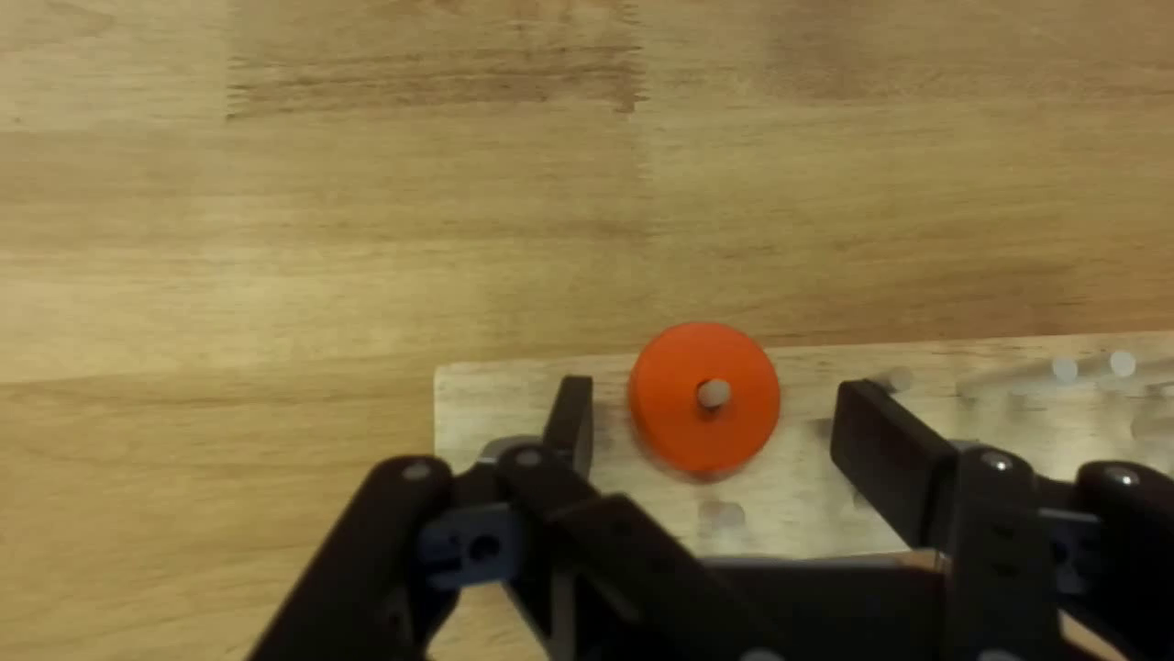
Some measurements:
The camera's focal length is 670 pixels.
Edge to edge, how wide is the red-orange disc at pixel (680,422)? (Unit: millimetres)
~43 millimetres

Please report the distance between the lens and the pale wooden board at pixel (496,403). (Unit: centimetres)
~19.9 centimetres

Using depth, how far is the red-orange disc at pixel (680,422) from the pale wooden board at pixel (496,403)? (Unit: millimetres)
~54 millimetres

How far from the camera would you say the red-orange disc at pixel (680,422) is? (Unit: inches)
~7.3 inches

